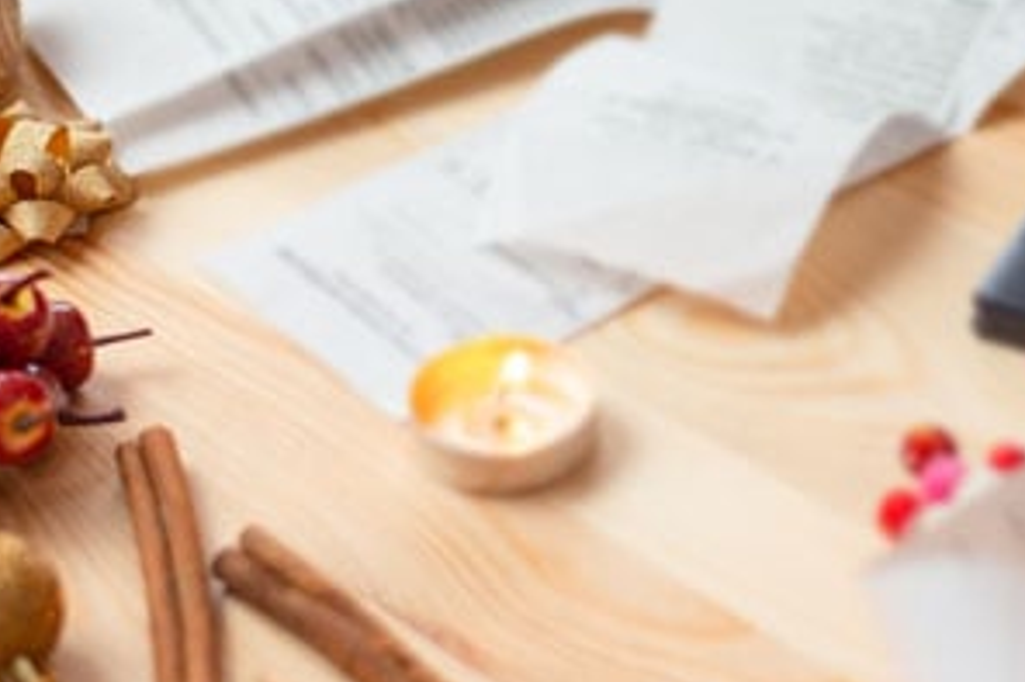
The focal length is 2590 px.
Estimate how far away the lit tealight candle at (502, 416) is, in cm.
75.4
